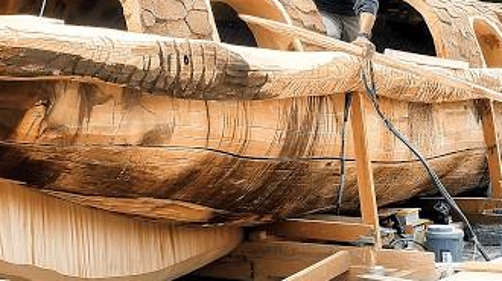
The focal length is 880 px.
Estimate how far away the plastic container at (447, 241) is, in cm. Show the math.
Edges: (424, 243), (464, 243)
Real size ≈ 20.8 cm
Apparent size = 464 - 424 = 40 px
Depth = focal length · real size / apparent size = 880 · 20.8 / 40 = 457.6 cm
